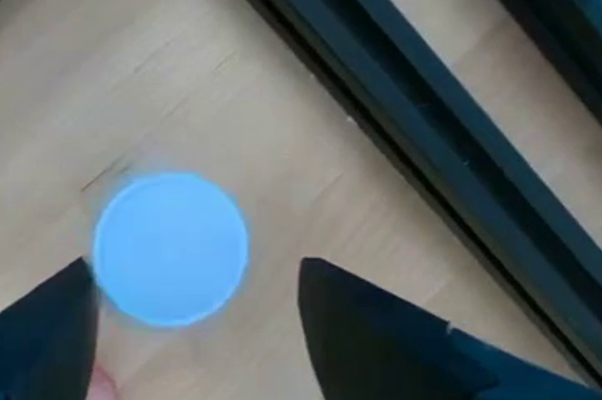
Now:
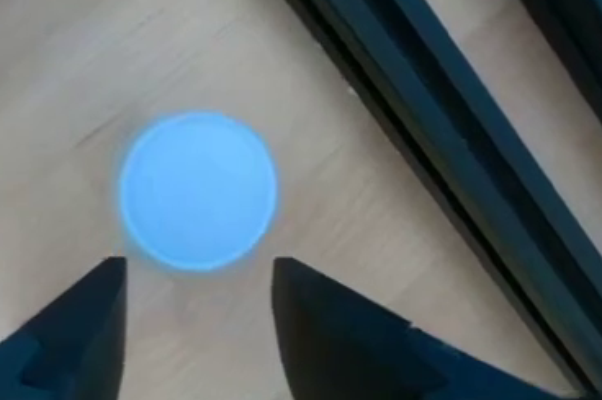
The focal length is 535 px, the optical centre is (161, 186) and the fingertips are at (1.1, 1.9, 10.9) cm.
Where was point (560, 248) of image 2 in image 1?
[572, 263]
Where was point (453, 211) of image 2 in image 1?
[464, 234]
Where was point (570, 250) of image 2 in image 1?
[582, 265]
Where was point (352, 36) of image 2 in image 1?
[342, 66]
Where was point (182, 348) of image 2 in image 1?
[197, 386]
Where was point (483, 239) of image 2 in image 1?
[495, 259]
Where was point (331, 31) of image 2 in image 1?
[322, 63]
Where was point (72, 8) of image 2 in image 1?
[70, 58]
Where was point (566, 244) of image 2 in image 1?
[578, 258]
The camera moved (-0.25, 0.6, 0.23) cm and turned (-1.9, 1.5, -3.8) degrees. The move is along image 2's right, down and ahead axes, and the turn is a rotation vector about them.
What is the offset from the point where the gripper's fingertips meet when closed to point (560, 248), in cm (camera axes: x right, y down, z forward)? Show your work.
In image 1: (572, 263)
Lens distortion: small
With the camera's turn undone = (572, 263) rotated by (1.9, -1.5, 3.8) degrees = (543, 270)
Shift in y = 270 − 248 = 22 px
Pixels from centre = 270 − 186 = 84 px
Depth = (focal length × move down − pixels from centre × move ahead) / shift = (535 × 0.6 − 84 × 0.23) / 22 = (321 − 19.32) / 22 = 301.68 / 22 = 13.7 cm
Right of the camera ≈ 10.4 cm
Down from the camera ≈ 1.6 cm
Offset = (right, down, depth) − fingertips = (10.4, 1.6, 13.7) − (1.1, 1.9, 10.9) = (9.3, -0.3, 2.8) cm
Would the fingertips close on that exact spot? no
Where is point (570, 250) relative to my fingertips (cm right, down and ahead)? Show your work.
In image 1: (582, 265)
Lens distortion: small
With the camera's turn undone = (582, 265) rotated by (1.9, -1.5, 3.8) degrees = (552, 272)
Shift in y = 272 − 250 = 22 px
Pixels from centre = 272 − 186 = 86 px
Depth = (focal length × move down − pixels from centre × move ahead) / shift = (535 × 0.6 − 86 × 0.23) / 22 = (321 − 19.78) / 22 = 301.22 / 22 = 13.7 cm
Right of the camera = (x − centre x) × depth / focal length = (570 − 161) × 13.7 / 535 = 10.5 cm
Down from the camera = (y − centre y) × depth / focal length = (250 − 186) × 13.7 / 535 = 1.6 cm
Offset = (right, down, depth) − fingertips = (10.5, 1.6, 13.7) − (1.1, 1.9, 10.9) = (9.4, -0.3, 2.8) cm
Would the fingertips close on that exact spot? no
